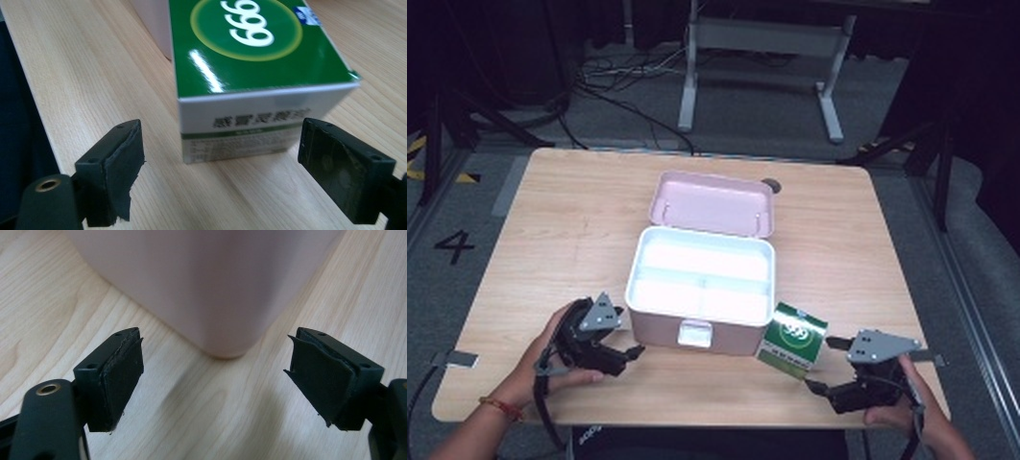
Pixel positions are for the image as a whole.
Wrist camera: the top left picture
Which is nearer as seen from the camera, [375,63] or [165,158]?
[165,158]

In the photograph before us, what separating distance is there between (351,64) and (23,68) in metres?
0.30

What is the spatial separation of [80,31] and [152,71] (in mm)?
92

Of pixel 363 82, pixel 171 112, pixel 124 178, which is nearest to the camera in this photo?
pixel 124 178

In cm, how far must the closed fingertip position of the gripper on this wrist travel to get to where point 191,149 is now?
2.2

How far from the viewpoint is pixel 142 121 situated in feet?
0.51

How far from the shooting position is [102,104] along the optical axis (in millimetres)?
160

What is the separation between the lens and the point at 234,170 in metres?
0.14

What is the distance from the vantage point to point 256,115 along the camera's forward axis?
0.328 feet

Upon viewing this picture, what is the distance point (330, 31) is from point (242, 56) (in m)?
0.18

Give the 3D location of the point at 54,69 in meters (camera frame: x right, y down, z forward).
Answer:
(-0.127, -0.039, 0.176)

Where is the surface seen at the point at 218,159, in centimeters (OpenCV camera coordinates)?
(1.0, 3.0, 14.2)

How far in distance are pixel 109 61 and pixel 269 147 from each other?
152mm

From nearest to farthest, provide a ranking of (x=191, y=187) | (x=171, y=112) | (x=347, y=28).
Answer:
(x=191, y=187) → (x=171, y=112) → (x=347, y=28)

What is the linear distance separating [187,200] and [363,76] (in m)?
0.19

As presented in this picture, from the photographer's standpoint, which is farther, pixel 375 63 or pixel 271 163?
pixel 375 63

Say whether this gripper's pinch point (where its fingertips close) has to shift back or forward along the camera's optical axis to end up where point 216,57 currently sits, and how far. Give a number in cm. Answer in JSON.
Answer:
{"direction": "back", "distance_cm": 1.8}

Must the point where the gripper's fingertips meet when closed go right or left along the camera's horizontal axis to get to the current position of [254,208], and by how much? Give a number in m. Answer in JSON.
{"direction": "right", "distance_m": 0.022}

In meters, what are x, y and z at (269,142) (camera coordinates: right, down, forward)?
(0.042, 0.018, 0.132)

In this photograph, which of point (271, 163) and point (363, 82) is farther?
point (363, 82)

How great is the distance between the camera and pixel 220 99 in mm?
86

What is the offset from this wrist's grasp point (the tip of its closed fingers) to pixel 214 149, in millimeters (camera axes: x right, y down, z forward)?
(-2, 14, 14)

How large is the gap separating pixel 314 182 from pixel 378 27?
0.21m

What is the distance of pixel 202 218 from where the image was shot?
12.4 centimetres

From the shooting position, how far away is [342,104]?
0.567ft

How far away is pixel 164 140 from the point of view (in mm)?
148

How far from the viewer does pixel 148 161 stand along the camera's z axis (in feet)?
0.46
